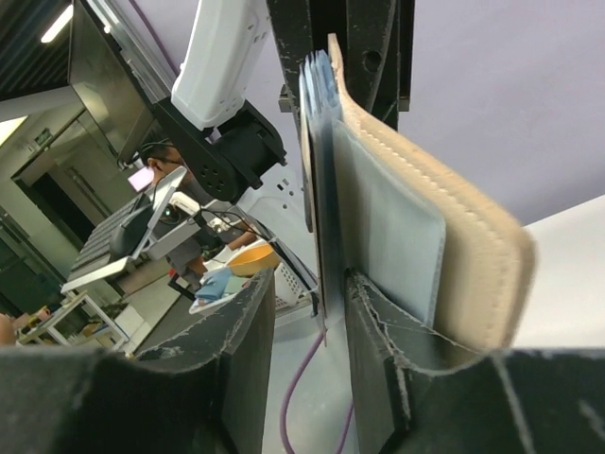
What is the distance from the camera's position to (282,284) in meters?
0.922

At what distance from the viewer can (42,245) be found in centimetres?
458.0

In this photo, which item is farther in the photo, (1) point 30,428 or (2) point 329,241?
(2) point 329,241

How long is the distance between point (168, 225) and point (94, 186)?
4.475 meters

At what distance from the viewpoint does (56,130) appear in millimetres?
4632

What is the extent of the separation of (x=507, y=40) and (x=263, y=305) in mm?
646

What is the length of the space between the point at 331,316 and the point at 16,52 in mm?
4378

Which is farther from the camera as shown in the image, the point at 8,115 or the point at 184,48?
the point at 8,115

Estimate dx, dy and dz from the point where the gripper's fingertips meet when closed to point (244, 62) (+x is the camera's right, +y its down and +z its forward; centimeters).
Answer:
(-5.5, -16.5, 21.9)

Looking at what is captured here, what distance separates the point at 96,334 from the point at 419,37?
4.528 metres

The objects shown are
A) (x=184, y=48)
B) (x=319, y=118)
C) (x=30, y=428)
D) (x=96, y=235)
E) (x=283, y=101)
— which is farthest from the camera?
(x=96, y=235)

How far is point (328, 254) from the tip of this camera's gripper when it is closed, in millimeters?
10

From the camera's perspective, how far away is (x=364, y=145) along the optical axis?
0.386 feet

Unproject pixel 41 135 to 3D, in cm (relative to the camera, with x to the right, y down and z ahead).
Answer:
(-289.9, -101.3, 458.8)

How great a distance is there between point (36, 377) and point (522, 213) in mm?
794

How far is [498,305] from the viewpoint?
8.0 cm

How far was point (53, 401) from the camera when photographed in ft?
0.106

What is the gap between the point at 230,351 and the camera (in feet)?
0.252

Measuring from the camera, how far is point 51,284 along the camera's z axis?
4600 mm

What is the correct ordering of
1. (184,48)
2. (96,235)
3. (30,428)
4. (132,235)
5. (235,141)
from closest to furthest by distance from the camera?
(30,428) < (235,141) < (132,235) < (184,48) < (96,235)

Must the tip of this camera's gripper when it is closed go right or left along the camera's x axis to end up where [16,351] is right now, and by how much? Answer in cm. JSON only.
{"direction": "left", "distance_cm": 2.7}

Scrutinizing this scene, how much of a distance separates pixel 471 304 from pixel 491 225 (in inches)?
0.74

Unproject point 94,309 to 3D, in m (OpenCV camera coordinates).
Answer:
(-2.128, 0.846, 4.215)

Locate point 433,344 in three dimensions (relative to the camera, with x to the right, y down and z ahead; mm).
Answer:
(25, 23, 78)

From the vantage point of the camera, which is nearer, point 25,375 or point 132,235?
point 25,375

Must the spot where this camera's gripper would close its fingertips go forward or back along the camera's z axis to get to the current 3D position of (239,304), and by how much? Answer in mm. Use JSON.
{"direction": "back", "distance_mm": 43}

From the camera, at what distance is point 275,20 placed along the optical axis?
0.186 meters
